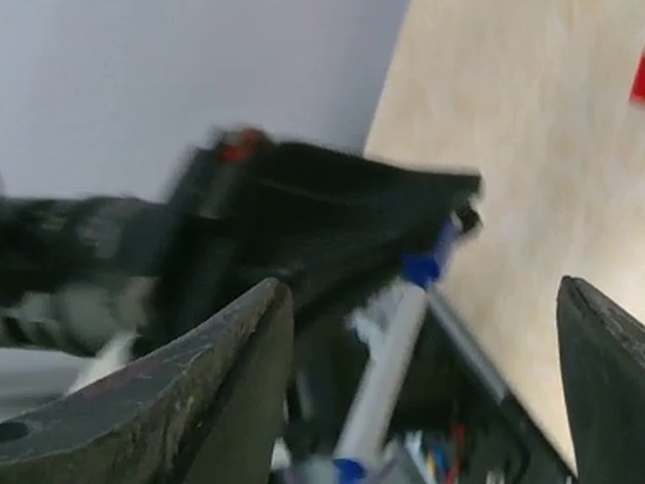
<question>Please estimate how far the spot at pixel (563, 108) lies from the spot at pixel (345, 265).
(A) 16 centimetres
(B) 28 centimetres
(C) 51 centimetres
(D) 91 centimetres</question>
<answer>B</answer>
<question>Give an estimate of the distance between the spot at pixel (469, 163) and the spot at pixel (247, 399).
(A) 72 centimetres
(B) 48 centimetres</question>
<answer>B</answer>
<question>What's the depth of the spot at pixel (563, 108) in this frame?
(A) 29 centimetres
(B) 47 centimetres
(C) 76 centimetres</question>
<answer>B</answer>
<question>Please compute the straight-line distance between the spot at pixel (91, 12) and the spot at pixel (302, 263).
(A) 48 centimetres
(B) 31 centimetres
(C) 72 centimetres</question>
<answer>A</answer>
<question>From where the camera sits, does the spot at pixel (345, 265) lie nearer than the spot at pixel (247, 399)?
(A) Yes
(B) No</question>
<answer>B</answer>
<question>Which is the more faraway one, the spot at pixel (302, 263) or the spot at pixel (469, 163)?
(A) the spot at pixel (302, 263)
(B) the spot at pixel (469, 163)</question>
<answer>B</answer>
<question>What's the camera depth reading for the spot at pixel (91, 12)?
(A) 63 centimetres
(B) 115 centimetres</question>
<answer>A</answer>
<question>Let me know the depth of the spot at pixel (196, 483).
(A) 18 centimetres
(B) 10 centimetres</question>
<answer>B</answer>
